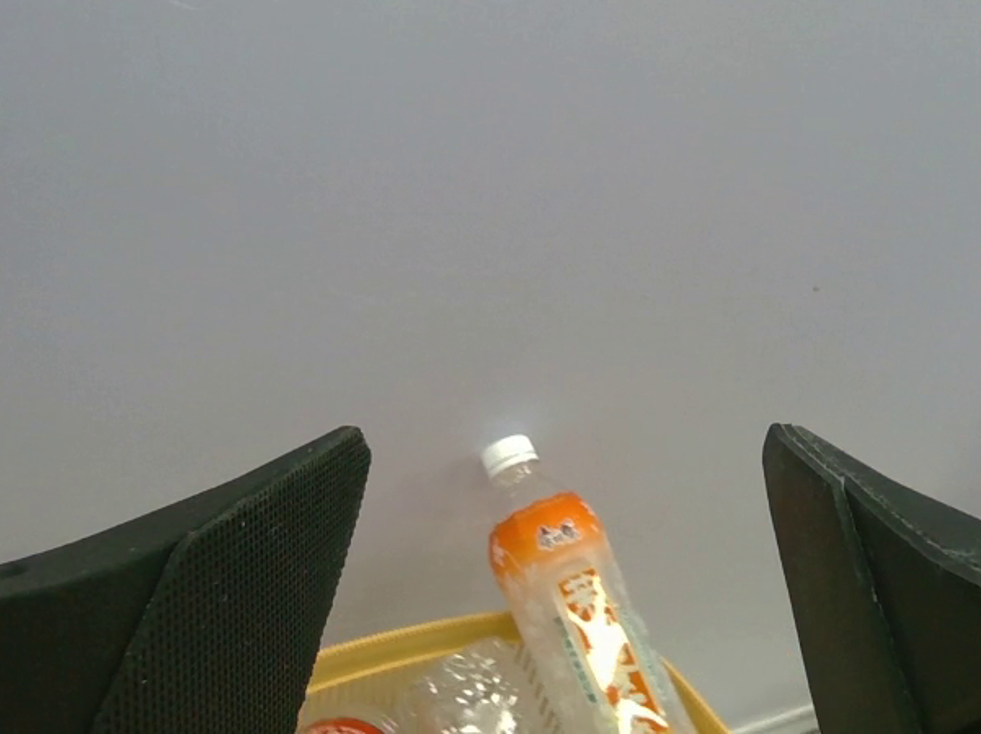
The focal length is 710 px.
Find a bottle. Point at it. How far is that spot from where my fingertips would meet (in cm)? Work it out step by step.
Where the fingertips would meet: at (562, 439), depth ≈ 14.9 cm
Bottle: at (603, 676), depth ≈ 33.7 cm
Ahead = object depth - fingertip depth = 33.7 - 14.9 = 18.8 cm
Right of the fingertips ≈ 1.0 cm
Down from the fingertips ≈ 13.7 cm
Total distance = √(ahead² + right² + down²) = √(18.8² + 1.0² + 13.7²) = 23.3 cm
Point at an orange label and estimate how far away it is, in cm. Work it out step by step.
Pixel: (549, 529)
Edge pixels: (489, 556), (591, 512)
Size in the image = √((591 - 489)² + (556 - 512)²) = 111 px
Actual size ≈ 5.8 cm
Distance = focal length × actual size / size in the image = 710 × 5.8 / 111 = 37.1 cm
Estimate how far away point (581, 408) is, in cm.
43.9
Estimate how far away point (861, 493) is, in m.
0.103
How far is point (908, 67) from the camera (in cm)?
42.8
